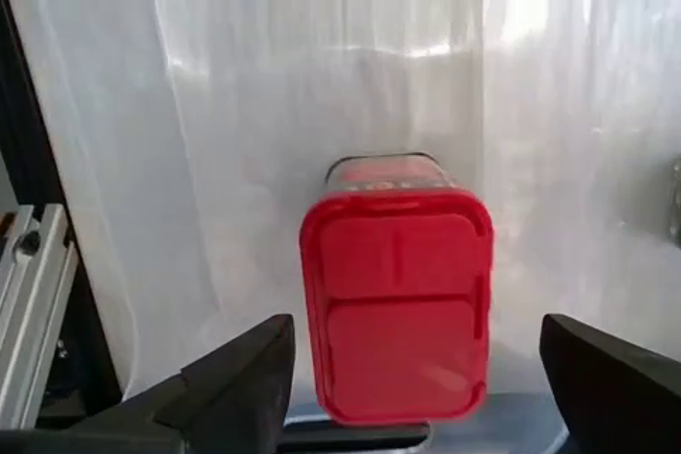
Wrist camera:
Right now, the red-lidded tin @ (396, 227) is 1.0 in from the gripper tips.
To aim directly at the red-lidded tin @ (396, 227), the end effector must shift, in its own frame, up.
